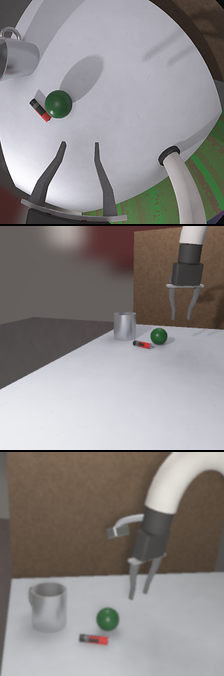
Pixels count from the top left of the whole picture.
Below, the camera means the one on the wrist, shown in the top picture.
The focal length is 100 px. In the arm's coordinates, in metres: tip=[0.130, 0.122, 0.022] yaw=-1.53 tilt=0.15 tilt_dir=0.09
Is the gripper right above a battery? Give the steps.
Battery: pixel (40, 110)
Spot straight below the gripper: (87, 117)
Gap right in the image ≈ -0.109 m
Gap up in the image ≈ 0.025 m
Image right, in the arm's axes = (cos(yaw), sin(yaw)) = (cos(-1.53), sin(-1.53)) = (0.041, -0.999)
Image up, in the arm's axes = (-sin(yaw), cos(yaw)) = (0.999, 0.041)
Move = gap right · image right + gap up · image up = -0.109 · (0.041, -0.999) + 0.025 · (0.999, 0.041) = (0.021, 0.110) m
Goal = tip + move = (0.130, 0.122) + (0.021, 0.110) = (0.151, 0.232) m
Distance to move = √(0.021² + 0.110²) = 0.112 m
Lined up (within 0.02 m)? 0.112 ≥ 0.02, so no
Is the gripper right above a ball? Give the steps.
Ball: pixel (58, 104)
Spot straight below the gripper: (87, 117)
Gap right in the image ≈ -0.040 m
Gap up in the image ≈ 0.052 m
Image right, in the arm's axes = (cos(yaw), sin(yaw)) = (cos(-1.53), sin(-1.53)) = (0.041, -0.999)
Image up, in the arm's axes = (-sin(yaw), cos(yaw)) = (0.999, 0.041)
Move = gap right · image right + gap up · image up = -0.040 · (0.041, -0.999) + 0.052 · (0.999, 0.041) = (0.050, 0.042) m
Goal = tip + move = (0.130, 0.122) + (0.050, 0.042) = (0.180, 0.164) m
Distance to move = √(0.050² + 0.042²) = 0.065 m
Lined up (within 0.02 m)? 0.065 ≥ 0.02, so no
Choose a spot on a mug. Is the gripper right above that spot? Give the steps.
Mug: pixel (17, 58)
Spot straight below the gripper: (87, 117)
Gap right in the image ≈ -0.103 m
Gap up in the image ≈ 0.142 m
Image right, in the arm's axes = (cos(yaw), sin(yaw)) = (cos(-1.53), sin(-1.53)) = (0.041, -0.999)
Image up, in the arm's axes = (-sin(yaw), cos(yaw)) = (0.999, 0.041)
Move = gap right · image right + gap up · image up = -0.103 · (0.041, -0.999) + 0.142 · (0.999, 0.041) = (0.138, 0.109) m
Goal = tip + move = (0.130, 0.122) + (0.138, 0.109) = (0.268, 0.231) m
Distance to move = √(0.138² + 0.109²) = 0.176 m
Lined up (within 0.02 m)? 0.176 ≥ 0.02, so no
